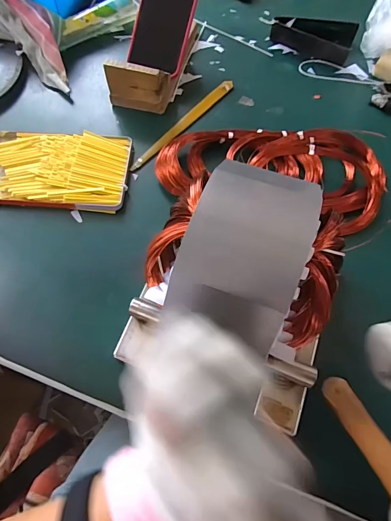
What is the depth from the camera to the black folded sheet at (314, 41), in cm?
56.1
